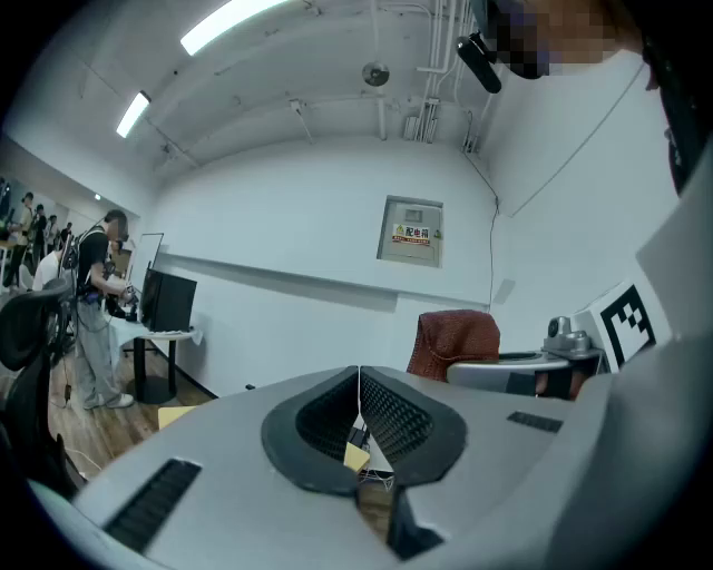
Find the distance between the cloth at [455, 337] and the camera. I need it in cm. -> 14.1 centimeters
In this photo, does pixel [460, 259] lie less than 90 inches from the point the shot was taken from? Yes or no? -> yes
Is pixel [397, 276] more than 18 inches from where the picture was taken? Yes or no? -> yes
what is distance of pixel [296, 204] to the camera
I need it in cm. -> 141.7 centimeters
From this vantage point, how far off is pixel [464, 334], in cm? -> 14.0 centimeters
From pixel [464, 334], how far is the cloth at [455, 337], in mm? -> 9 millimeters
